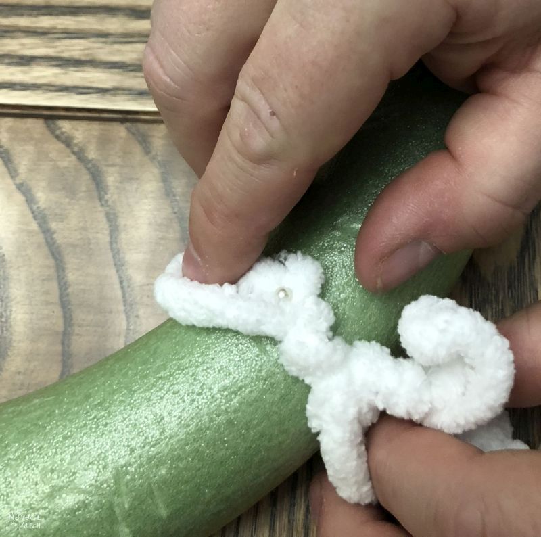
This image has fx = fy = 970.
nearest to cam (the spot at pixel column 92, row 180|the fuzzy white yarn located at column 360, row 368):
the fuzzy white yarn located at column 360, row 368
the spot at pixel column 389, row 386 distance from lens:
18.3 cm
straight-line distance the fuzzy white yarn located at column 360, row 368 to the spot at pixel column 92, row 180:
9.1 cm
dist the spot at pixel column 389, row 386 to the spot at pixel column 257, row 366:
2.5 cm
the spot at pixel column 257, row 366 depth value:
18.5 cm
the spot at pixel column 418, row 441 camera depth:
18.5 cm
